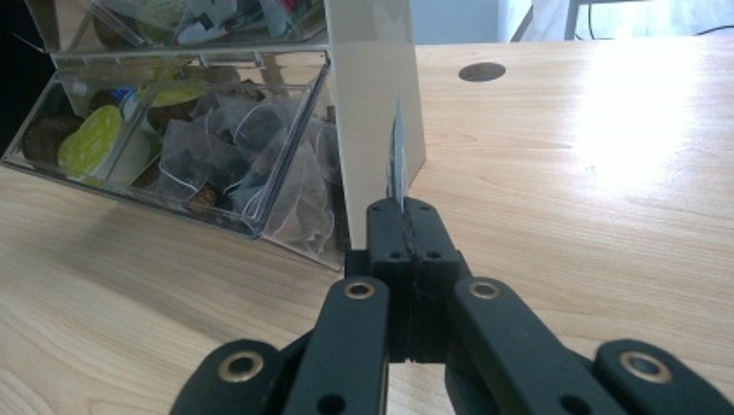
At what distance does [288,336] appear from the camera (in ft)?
0.697

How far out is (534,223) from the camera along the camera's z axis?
23.8cm

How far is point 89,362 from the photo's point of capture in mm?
224

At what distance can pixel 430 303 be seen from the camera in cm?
7.8

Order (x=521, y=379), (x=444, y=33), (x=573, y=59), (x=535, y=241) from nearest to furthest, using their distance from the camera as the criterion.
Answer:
(x=521, y=379), (x=535, y=241), (x=573, y=59), (x=444, y=33)

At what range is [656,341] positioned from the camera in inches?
6.82

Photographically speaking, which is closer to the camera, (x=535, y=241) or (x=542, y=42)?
(x=535, y=241)

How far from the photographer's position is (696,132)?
269 millimetres

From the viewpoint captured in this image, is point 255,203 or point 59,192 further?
point 59,192

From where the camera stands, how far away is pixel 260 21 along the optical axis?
18.7cm

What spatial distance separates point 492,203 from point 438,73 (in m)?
0.228

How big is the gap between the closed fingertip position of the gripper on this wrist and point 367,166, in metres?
0.116

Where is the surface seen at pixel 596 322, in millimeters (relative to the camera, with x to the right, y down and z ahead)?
(114, 57, 185)

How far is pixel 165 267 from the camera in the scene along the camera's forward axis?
0.899 feet

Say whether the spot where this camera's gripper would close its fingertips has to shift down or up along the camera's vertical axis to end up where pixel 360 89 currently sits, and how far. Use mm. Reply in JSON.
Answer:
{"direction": "up", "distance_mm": 70}

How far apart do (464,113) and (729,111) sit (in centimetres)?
19.3

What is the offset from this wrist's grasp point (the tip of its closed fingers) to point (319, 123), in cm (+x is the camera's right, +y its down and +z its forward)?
(-3.3, -4.9, 8.0)

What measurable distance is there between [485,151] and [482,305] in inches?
10.14

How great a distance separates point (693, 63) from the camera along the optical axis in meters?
0.340

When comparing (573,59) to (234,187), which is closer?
(234,187)

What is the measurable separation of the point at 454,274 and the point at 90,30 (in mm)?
317

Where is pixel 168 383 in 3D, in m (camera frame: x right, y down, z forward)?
(-0.108, 0.097, 0.205)

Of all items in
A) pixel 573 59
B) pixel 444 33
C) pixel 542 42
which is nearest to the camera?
pixel 573 59

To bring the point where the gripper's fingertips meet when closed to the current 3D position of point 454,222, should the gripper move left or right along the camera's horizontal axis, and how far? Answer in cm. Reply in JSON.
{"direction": "right", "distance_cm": 5.0}

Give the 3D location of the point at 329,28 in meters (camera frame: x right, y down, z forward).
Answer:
(-0.016, -0.081, 0.169)

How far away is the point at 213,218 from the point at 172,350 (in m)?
0.100
